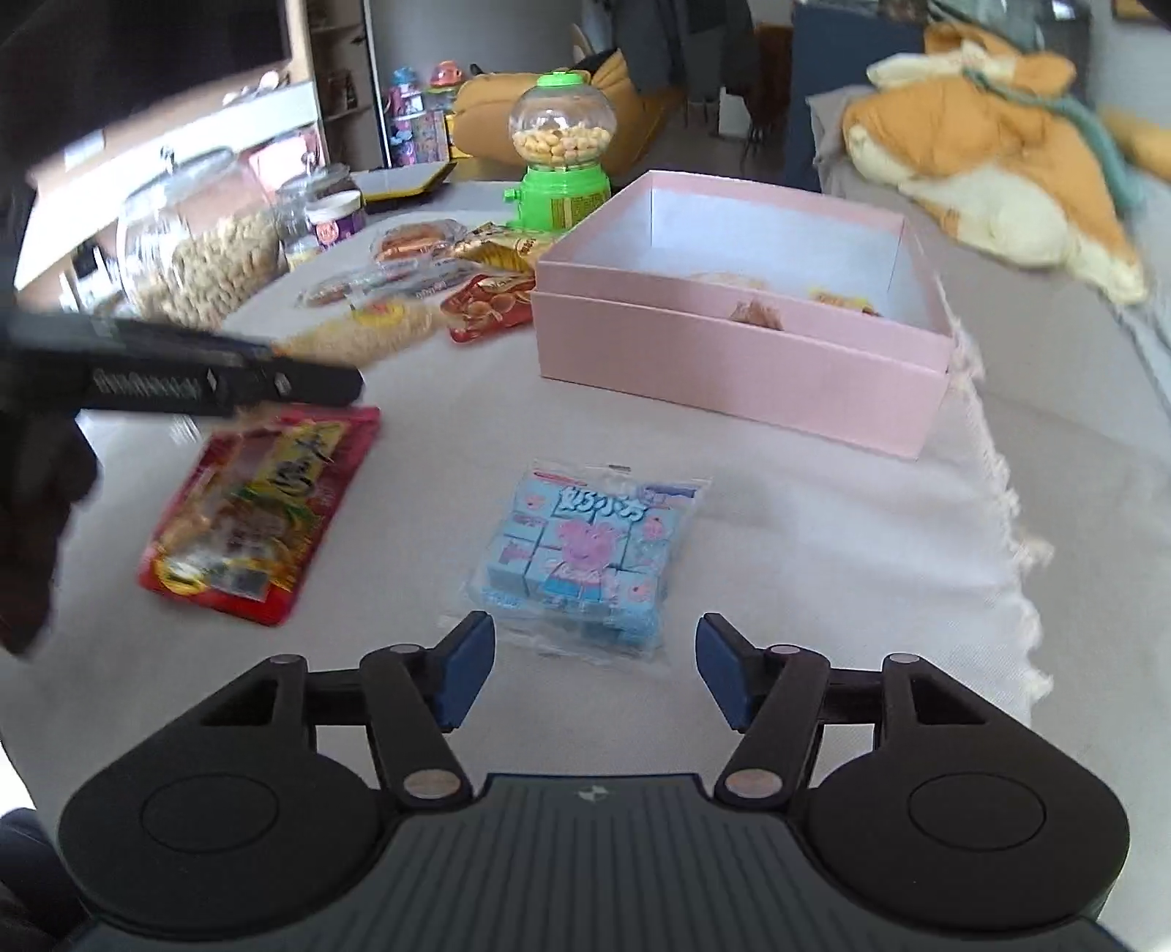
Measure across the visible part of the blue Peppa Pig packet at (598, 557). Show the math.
Actual size ~ 6.3 cm
Edge pixels: (497, 527), (667, 578)
Apparent size = sqrt((667 - 497)**2 + (578 - 527)**2) = 177 px
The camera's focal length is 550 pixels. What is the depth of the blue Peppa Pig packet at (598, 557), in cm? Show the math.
Distance from the camera = focal length * actual size / apparent size = 550 * 6.3 / 177 = 19.6 cm
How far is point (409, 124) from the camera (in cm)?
237.4
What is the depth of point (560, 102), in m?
0.340
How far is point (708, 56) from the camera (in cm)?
111.9
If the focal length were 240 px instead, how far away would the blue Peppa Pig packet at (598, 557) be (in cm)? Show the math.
Distance from the camera = focal length * actual size / apparent size = 240 * 6.3 / 177 = 8.5 cm
